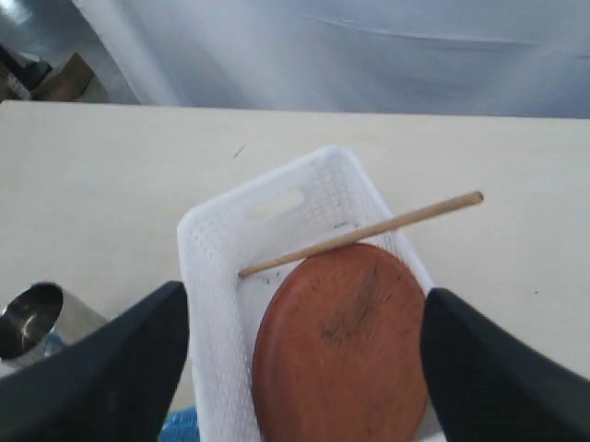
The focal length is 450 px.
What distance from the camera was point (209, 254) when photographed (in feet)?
1.253

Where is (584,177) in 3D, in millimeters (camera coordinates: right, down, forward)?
(236, -21, 373)

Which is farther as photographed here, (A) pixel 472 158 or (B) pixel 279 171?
(A) pixel 472 158

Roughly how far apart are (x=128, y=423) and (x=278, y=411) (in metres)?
0.253

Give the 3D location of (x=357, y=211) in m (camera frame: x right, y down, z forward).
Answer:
(0.054, 0.007, 0.390)

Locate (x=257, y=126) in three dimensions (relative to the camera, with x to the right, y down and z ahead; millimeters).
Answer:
(-44, -93, 550)

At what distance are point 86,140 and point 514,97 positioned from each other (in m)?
0.657

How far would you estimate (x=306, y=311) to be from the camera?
339 millimetres

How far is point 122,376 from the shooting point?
8.0cm

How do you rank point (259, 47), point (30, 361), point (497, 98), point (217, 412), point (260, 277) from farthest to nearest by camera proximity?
1. point (259, 47)
2. point (497, 98)
3. point (260, 277)
4. point (30, 361)
5. point (217, 412)

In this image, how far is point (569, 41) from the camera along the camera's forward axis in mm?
634

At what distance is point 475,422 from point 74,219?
55.0 centimetres

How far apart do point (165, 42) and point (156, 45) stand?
0.032 metres

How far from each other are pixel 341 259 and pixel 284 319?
0.215 ft

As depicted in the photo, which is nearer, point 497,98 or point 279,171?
point 279,171

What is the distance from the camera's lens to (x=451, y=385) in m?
0.101

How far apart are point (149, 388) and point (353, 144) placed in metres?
0.408

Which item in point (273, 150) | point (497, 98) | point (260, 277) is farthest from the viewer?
point (497, 98)

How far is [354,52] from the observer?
2.580 ft

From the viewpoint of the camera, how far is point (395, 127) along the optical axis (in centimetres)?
47.5

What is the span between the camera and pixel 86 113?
0.701m

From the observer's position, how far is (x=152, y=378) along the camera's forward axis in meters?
0.096

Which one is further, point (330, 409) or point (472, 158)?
point (472, 158)
